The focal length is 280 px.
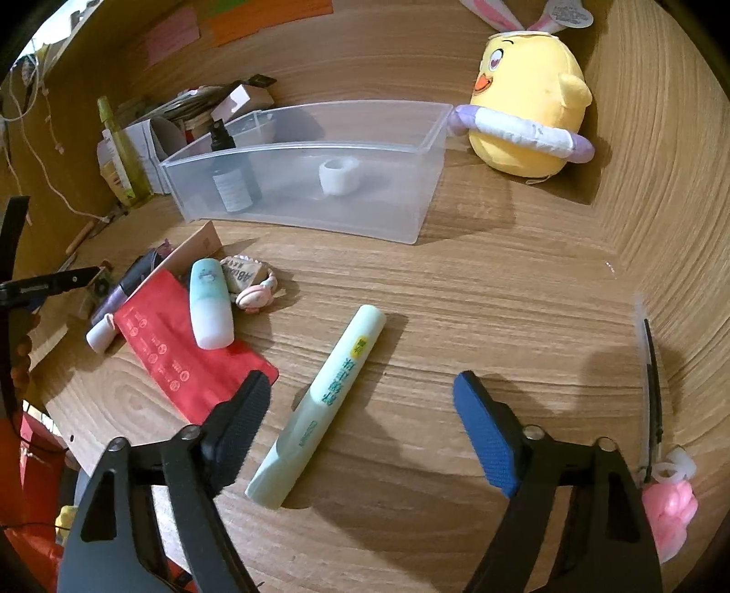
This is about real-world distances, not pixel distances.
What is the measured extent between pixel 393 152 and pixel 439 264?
0.076 m

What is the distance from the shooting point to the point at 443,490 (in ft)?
0.303

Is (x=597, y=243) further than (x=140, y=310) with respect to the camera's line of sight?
Yes

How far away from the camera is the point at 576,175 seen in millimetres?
238

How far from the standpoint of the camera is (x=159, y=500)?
0.294ft

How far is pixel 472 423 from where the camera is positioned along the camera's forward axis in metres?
0.089

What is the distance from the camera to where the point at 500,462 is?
6.4 centimetres

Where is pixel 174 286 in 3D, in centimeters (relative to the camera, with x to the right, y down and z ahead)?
(-12.4, -1.1, 15.8)

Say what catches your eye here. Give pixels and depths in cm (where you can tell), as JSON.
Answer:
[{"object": "pale green pen", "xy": [326, 397], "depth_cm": 11.3}, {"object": "yellow plush chick", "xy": [529, 113], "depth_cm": 16.7}, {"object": "red pouch", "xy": [183, 351], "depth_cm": 13.4}, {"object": "clear plastic bin", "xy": [320, 178]}, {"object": "comb", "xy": [650, 397]}, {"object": "mint tube", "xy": [210, 304], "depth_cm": 14.1}]

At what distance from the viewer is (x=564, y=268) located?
6.42 inches

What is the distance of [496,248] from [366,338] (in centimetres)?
12.1

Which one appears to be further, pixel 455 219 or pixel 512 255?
pixel 455 219

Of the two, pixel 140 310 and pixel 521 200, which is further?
pixel 521 200

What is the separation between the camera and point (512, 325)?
140 mm

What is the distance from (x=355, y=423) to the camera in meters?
0.117

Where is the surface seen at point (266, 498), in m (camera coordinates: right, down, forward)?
(-0.036, 0.076, 0.086)

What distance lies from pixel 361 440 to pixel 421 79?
0.410 m

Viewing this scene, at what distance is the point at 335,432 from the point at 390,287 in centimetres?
8.9
